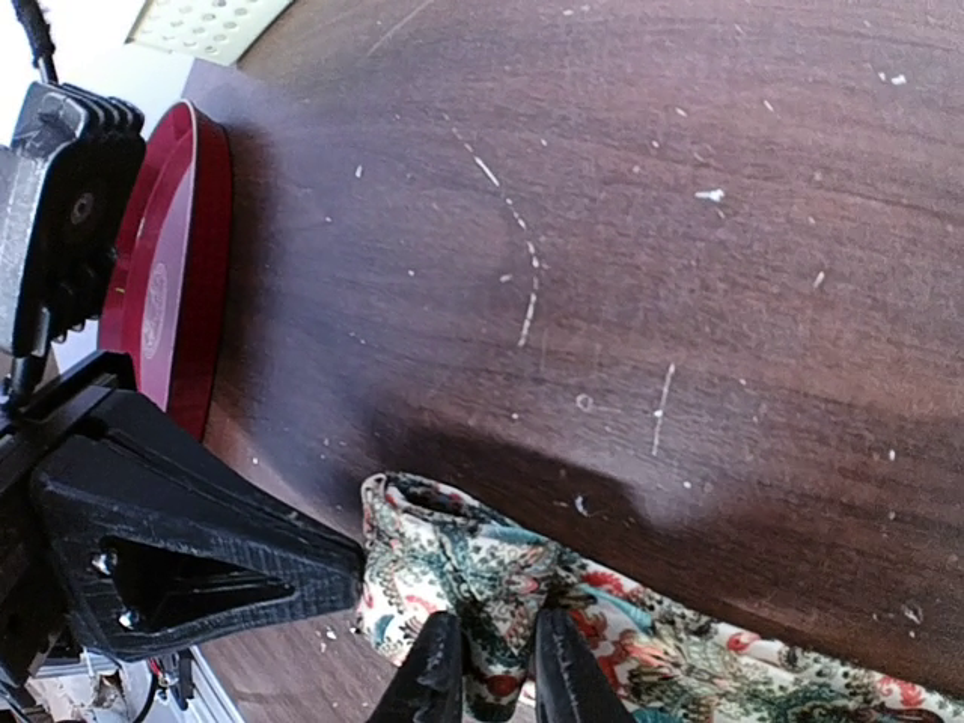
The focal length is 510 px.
The horizontal offset in the image from the tool tip to the red round plate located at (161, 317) is 22.7 centimetres left.
Along the tool axis, the red round plate sits beyond the tool tip by 22.6 centimetres.
